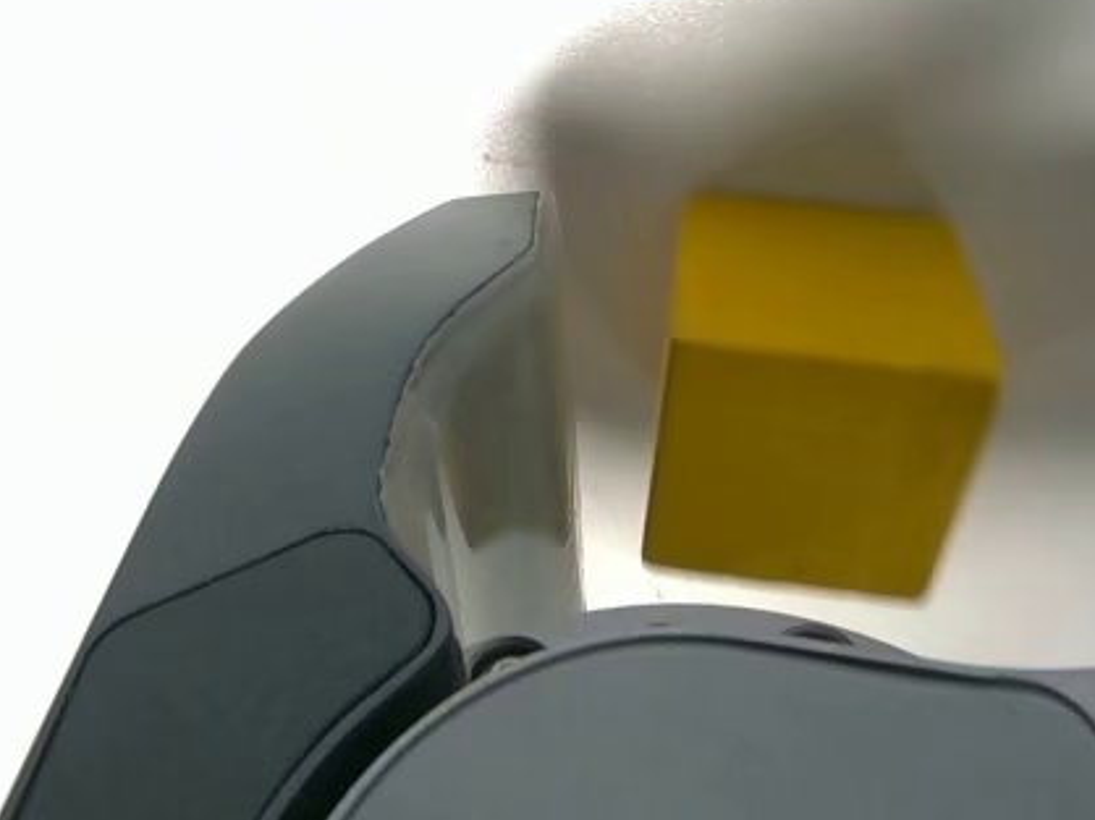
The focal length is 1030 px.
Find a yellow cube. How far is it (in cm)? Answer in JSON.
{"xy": [821, 391], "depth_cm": 12.5}
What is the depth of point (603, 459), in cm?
19.0
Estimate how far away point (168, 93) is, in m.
0.16
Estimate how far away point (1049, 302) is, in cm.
15.9
